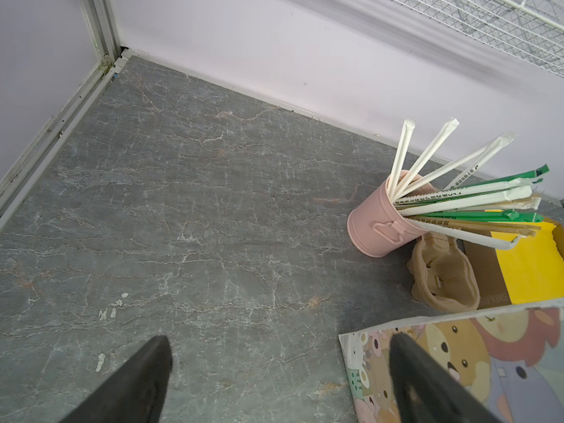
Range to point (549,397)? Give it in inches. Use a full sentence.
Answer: Point (549,397) appears at a camera distance of 6 inches.
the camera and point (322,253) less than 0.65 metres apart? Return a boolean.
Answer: True
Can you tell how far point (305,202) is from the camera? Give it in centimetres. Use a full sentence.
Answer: Seen from the camera, point (305,202) lies at a depth of 46 centimetres.
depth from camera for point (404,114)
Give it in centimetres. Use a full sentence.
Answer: Relative to the camera, point (404,114) sits at a depth of 56 centimetres.
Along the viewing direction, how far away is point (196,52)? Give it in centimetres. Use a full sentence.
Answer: The camera is separated from point (196,52) by 50 centimetres.
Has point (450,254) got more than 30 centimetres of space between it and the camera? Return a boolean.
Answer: True
